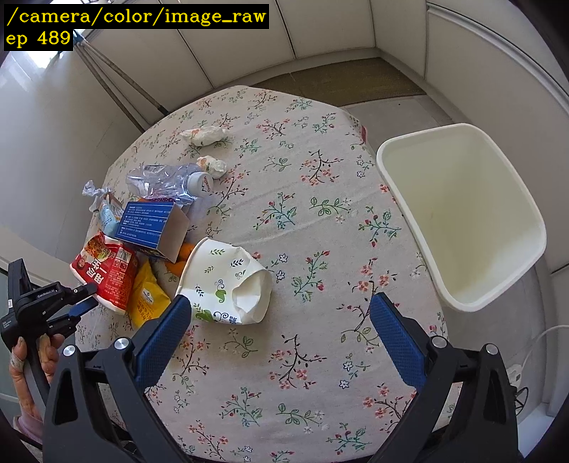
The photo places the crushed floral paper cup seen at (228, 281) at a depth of 7.9 inches.
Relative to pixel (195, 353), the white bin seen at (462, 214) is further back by 4.5 inches.
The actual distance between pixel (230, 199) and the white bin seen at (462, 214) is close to 16.6 inches.
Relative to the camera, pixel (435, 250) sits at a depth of 13.2 inches.
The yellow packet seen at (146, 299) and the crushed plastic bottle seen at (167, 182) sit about 6.1 inches from each other.
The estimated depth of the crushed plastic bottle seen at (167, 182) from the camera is 10.1 inches.
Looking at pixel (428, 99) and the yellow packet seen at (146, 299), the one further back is pixel (428, 99).
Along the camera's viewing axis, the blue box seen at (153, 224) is 8.6 inches out.
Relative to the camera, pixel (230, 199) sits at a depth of 10.6 inches.
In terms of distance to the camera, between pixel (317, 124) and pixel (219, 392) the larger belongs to pixel (317, 124).
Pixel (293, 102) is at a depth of 12.9 inches.
